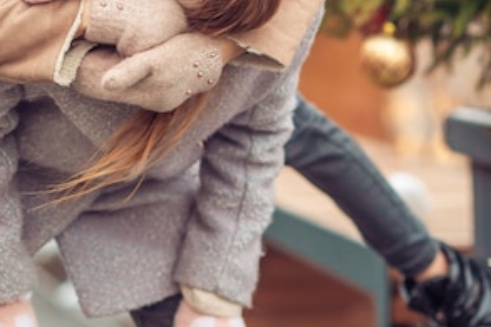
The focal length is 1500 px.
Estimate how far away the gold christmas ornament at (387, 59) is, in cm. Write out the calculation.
Endpoints: (367, 36), (405, 83)
True size ≈ 12.4 cm
Size in pixels = √((405 − 367)² + (83 − 36)²) = 60 px
Distance from the camera = focal length × true size ÷ size in pixels = 1500 × 12.4 ÷ 60 = 310.0 cm
